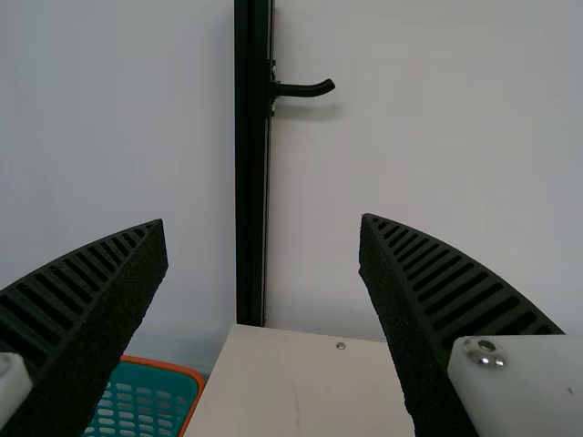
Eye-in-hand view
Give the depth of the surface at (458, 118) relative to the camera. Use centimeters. 47.4
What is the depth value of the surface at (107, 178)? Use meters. 0.552
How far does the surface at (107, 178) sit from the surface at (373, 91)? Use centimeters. 41.9
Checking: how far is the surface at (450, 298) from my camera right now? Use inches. 3.4
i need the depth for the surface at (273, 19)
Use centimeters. 44.6
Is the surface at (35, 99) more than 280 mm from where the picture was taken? Yes.
